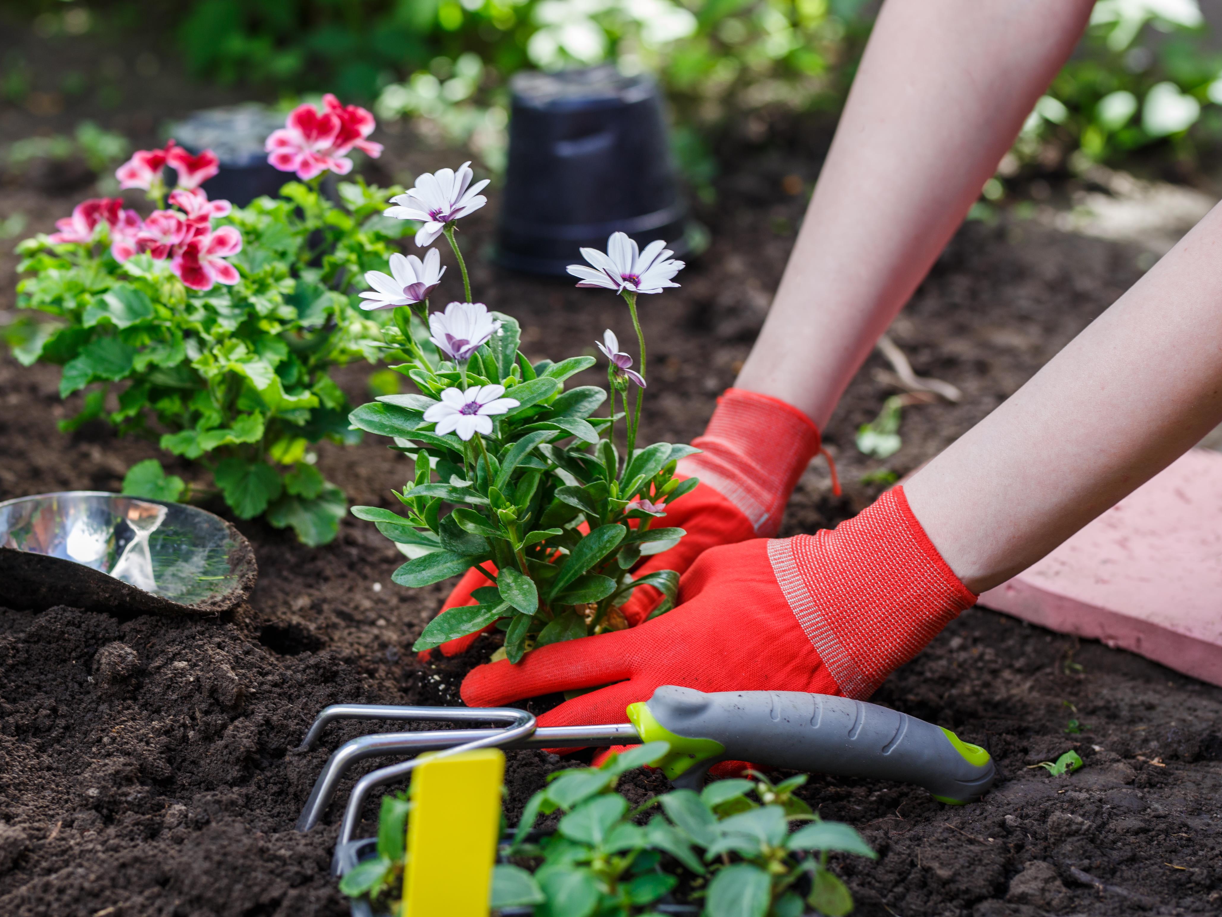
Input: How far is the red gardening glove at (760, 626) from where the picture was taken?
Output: Roughly 638 mm from the viewpoint.
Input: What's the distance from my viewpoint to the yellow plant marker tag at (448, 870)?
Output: 475 mm or so.
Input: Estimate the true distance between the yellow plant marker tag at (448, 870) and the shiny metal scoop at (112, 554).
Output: I'd say 277 mm.
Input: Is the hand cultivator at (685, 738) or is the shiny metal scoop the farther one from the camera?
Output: Probably the shiny metal scoop.
